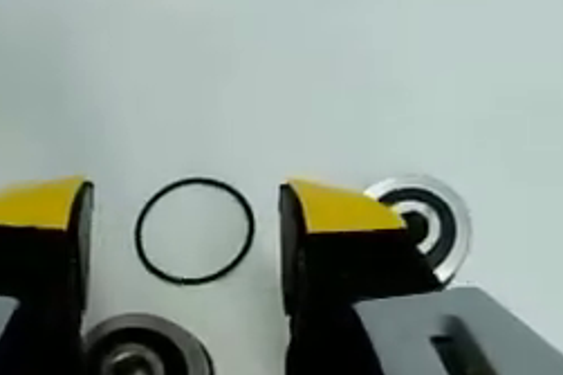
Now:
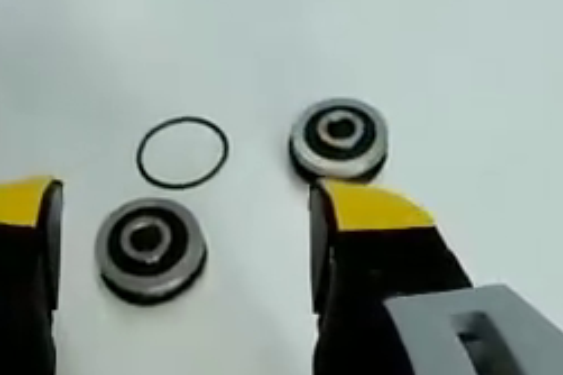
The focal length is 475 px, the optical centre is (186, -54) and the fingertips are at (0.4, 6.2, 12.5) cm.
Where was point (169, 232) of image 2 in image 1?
[162, 367]
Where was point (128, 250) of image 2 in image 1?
out of view
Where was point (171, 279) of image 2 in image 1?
out of view
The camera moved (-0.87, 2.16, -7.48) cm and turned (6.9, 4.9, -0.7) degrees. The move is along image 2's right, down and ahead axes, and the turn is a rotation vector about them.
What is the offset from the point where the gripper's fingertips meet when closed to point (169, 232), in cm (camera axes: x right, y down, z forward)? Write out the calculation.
Same point in image 1: (162, 367)
Lens distortion: too large to triangulate
Depth by eye ≈ 15.2 cm
Right of the camera ≈ -0.6 cm
Down from the camera ≈ 10.5 cm
Offset = (right, down, depth) − fingertips = (-0.6, 10.5, 15.2) − (0.4, 6.2, 12.5) = (-1.0, 4.3, 2.7) cm
Is that point where the fingertips would close? no
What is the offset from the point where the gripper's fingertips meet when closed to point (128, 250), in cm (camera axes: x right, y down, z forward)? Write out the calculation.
Same point in image 1: out of view, so can't triangulate
Depth by eye ≈ 14.7 cm
Right of the camera ≈ -2.1 cm
Down from the camera ≈ 11.1 cm
Offset = (right, down, depth) − fingertips = (-2.1, 11.1, 14.7) − (0.4, 6.2, 12.5) = (-2.5, 4.9, 2.2) cm
Is that point where the fingertips would close? no
